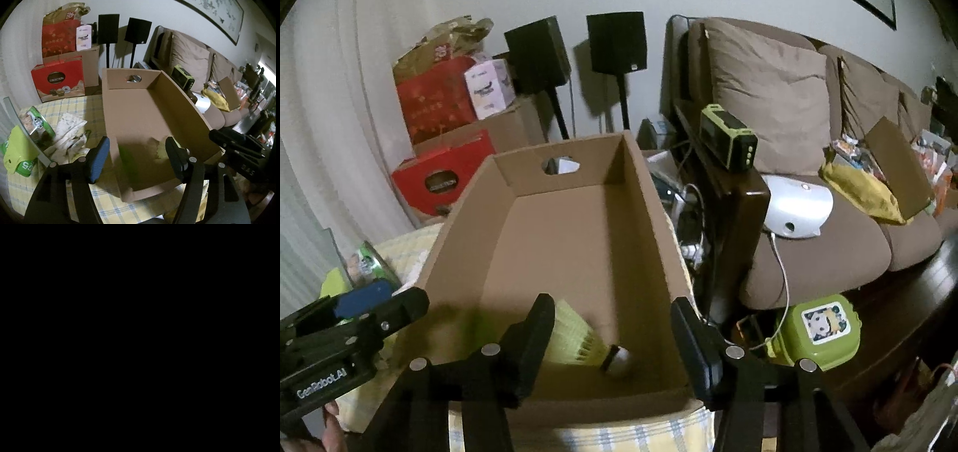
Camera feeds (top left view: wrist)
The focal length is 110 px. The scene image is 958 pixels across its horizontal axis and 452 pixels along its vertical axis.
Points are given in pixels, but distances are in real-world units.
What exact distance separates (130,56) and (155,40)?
0.303 metres

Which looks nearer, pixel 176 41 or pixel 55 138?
pixel 55 138

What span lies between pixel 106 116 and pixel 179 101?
0.752 ft

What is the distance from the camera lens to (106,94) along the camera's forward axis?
0.228 meters

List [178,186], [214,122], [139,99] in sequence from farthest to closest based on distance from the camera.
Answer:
[214,122]
[139,99]
[178,186]

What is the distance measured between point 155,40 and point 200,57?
1.565 ft

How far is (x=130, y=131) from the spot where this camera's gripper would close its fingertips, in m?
0.150

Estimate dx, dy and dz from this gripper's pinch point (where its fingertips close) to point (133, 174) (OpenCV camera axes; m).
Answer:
(-0.007, 0.101, 0.069)

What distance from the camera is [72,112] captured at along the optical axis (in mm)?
287

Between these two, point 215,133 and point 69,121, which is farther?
point 69,121

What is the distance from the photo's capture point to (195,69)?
82.7 cm

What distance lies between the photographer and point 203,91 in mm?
905

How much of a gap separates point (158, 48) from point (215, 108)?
0.797 m

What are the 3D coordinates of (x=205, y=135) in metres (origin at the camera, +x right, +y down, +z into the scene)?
(0.171, 0.060, 0.221)

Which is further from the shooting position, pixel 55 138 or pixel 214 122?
pixel 214 122

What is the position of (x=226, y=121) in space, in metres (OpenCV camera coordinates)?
(0.910, 0.102, 0.792)

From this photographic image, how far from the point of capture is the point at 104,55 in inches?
34.19

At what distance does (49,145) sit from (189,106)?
379 mm

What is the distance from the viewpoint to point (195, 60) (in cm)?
79.9

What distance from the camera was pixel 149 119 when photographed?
1.050 feet

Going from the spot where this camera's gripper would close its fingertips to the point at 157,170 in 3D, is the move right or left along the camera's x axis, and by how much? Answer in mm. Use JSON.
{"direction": "right", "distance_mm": 48}

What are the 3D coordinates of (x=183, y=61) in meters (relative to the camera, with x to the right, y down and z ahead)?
(0.391, -0.418, 0.762)

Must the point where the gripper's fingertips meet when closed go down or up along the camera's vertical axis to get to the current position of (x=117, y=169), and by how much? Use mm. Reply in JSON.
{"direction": "down", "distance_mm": 42}

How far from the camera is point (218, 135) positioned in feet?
0.411

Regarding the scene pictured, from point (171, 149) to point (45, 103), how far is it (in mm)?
413

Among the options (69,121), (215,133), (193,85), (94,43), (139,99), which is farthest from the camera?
(193,85)

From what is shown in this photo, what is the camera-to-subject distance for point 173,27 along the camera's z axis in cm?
80.4
